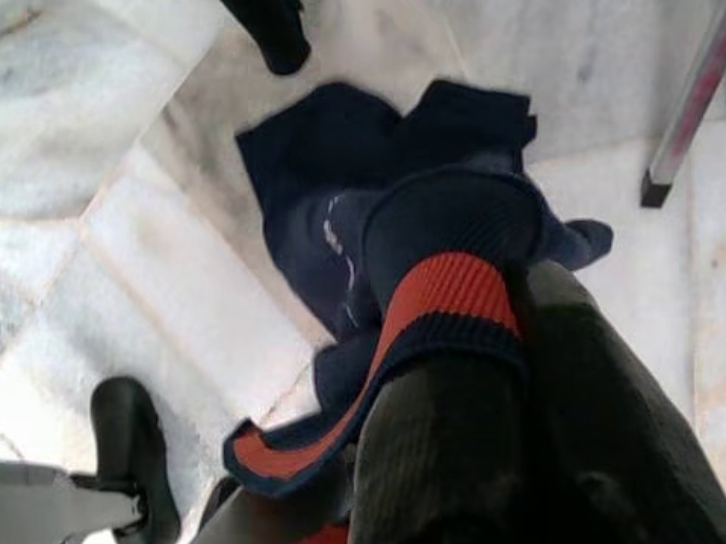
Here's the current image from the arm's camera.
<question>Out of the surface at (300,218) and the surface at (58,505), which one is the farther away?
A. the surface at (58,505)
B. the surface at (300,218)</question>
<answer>B</answer>
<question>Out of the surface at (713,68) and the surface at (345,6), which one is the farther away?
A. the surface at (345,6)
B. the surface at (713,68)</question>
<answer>A</answer>
